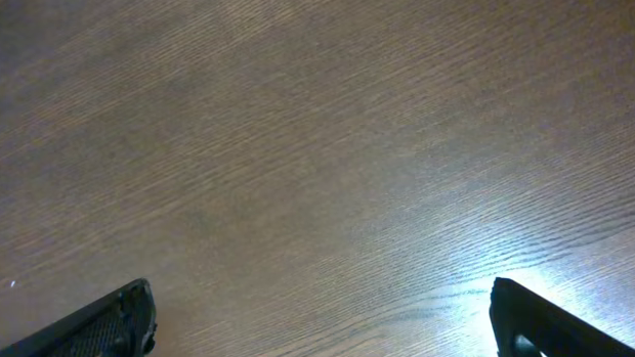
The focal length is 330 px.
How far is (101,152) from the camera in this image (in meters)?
0.27

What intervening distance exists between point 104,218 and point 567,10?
0.41 meters

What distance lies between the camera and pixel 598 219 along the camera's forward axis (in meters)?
0.28

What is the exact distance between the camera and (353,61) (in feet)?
0.87

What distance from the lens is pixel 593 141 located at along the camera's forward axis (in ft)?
0.89

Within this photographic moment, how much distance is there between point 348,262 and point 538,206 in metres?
0.16

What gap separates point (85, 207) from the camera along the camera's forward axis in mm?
277

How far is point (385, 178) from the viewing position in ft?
0.90

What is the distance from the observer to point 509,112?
0.884 ft

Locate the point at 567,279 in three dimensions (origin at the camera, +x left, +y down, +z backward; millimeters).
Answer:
(-212, 86, -281)

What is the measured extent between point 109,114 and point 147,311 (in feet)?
0.77

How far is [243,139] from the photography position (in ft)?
0.89

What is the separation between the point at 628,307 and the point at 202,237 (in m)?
0.36

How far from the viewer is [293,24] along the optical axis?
264 mm

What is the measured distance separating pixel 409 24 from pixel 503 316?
23.9cm

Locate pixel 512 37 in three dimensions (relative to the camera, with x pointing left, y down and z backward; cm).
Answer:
(-15.6, -11.3, -26.5)

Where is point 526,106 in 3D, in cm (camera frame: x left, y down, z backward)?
(-17.0, -5.8, -26.9)

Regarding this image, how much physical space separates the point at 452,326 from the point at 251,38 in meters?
0.29
